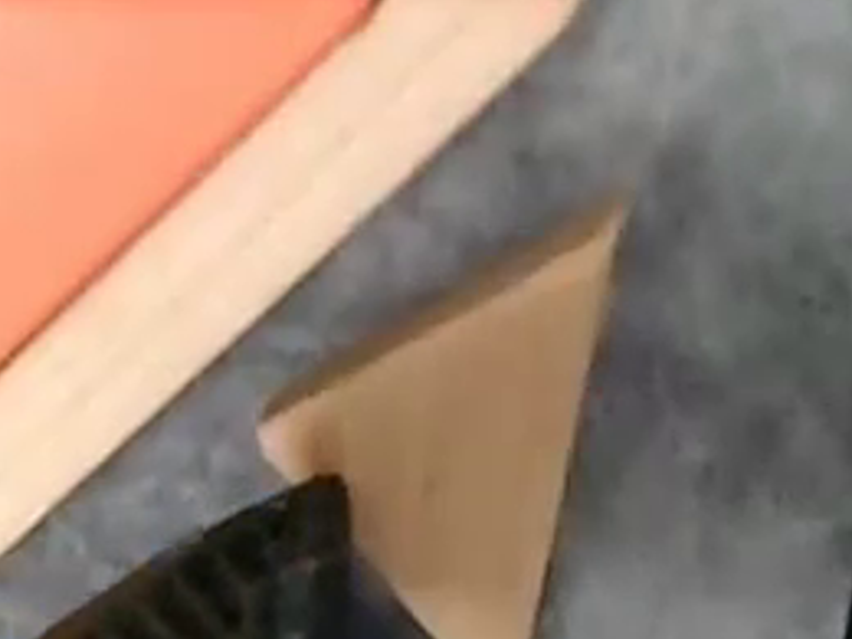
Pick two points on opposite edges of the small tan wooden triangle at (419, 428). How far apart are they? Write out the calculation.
Actual span: about 2.3 cm
Edge pixels: (280, 398), (569, 461)
Span in pixels = sqrt((569 - 280)^2 + (461 - 398)^2) = 296 px
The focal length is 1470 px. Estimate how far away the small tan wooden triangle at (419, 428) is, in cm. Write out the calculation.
Distance from the camera = focal length * actual span / span in pixels = 1470 * 2.3 / 296 = 11.4 cm
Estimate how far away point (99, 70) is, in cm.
9.9
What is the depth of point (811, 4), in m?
0.10
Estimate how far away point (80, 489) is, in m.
0.12
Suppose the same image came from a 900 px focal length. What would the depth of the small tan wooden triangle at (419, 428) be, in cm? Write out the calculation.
Distance from the camera = focal length * actual span / span in pixels = 900 * 2.3 / 296 = 7.0 cm
